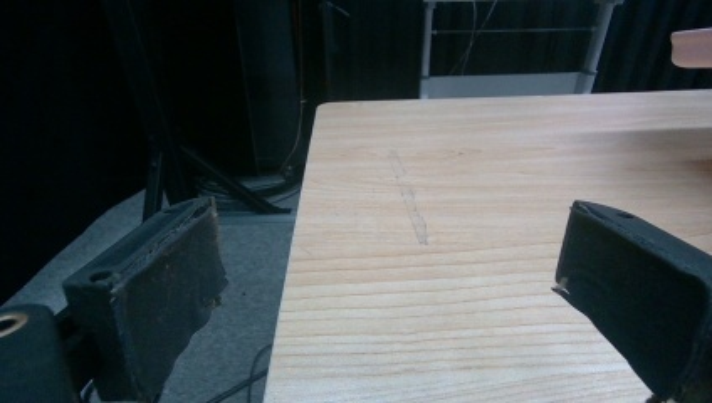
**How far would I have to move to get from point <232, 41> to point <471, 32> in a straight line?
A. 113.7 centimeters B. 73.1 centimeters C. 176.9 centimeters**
B

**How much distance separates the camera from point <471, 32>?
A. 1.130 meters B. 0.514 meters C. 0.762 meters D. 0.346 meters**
A

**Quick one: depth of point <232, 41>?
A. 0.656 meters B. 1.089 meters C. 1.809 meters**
B

